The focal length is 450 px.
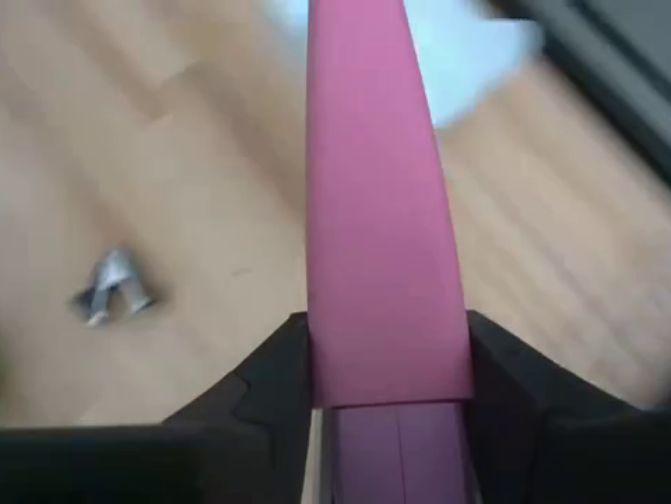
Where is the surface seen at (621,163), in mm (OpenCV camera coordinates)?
(260, -80, 408)

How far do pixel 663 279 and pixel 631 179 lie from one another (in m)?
0.09

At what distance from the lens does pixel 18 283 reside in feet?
1.13

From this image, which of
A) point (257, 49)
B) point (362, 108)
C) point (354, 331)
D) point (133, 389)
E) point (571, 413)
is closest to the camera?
point (571, 413)

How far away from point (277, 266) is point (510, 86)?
0.27 metres

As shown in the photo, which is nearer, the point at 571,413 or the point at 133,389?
the point at 571,413

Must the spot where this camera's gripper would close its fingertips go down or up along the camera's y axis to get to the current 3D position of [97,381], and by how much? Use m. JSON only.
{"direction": "down", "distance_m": 0.077}

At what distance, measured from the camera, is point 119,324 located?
1.131 feet

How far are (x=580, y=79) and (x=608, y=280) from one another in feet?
0.61

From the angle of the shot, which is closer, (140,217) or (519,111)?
(140,217)

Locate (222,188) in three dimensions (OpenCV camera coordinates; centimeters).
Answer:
(-9.2, -5.2, 37.4)

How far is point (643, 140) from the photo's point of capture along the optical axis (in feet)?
1.32

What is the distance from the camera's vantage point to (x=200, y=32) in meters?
0.40

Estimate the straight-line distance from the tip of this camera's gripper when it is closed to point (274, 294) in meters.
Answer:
0.26

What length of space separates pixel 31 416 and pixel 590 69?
54.0 cm

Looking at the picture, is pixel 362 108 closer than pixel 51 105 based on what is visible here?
Yes

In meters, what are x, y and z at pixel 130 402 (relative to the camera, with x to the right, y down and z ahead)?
(-0.151, 0.111, 0.333)

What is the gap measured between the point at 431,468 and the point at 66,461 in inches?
2.51

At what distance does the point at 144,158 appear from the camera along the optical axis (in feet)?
1.23

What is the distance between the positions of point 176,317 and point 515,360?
12.32 inches

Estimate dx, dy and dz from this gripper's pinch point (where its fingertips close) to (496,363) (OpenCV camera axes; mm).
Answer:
(16, 0, -33)

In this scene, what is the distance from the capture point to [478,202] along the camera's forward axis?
389 millimetres

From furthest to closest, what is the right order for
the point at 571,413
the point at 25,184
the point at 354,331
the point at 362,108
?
the point at 25,184, the point at 362,108, the point at 354,331, the point at 571,413

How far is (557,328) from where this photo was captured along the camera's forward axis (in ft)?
1.21

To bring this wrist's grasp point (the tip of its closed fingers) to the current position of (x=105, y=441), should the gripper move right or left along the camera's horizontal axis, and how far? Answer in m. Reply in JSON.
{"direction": "left", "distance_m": 0.029}

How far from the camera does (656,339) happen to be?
373 mm

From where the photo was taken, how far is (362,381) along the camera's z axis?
8.7cm
